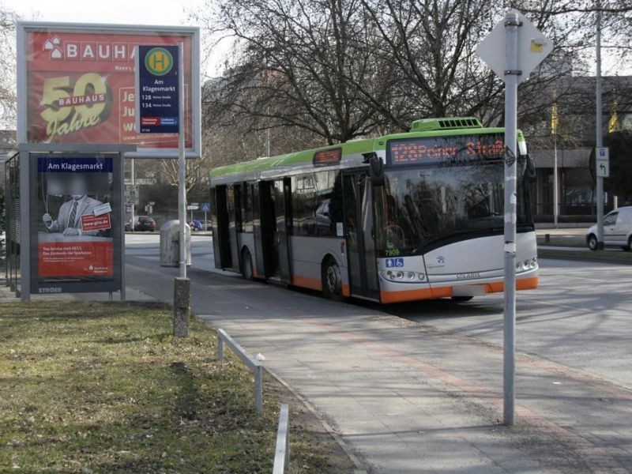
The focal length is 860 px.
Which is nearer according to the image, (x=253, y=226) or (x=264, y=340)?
(x=264, y=340)

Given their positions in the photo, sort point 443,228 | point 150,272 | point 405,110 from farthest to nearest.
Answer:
point 405,110 > point 150,272 > point 443,228

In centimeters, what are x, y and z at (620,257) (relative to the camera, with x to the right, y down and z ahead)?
(973, 64, 2762)

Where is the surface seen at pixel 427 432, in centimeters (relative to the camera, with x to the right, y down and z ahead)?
(84, 147, 650)

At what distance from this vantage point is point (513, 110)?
20.8 feet

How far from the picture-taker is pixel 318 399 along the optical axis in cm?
773

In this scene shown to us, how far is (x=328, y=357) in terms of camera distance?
32.6ft

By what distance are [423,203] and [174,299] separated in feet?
15.7

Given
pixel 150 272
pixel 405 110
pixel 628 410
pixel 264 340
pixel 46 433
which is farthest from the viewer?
pixel 405 110

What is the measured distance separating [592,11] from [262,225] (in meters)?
10.1

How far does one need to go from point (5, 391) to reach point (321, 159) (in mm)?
9741

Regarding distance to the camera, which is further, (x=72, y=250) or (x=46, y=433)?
(x=72, y=250)

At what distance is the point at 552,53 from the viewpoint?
980 inches

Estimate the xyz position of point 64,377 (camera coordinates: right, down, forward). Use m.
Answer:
(-2.34, 1.30, 8.04)

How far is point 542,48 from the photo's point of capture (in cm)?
636

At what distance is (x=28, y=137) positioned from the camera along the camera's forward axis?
18.5 metres

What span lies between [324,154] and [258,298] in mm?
3101

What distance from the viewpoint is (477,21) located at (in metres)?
26.2

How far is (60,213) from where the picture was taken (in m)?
14.9

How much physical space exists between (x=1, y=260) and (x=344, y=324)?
17.0m

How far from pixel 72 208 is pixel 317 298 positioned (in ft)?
16.3

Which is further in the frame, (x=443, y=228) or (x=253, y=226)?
(x=253, y=226)

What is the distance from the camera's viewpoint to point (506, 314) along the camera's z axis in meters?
6.44
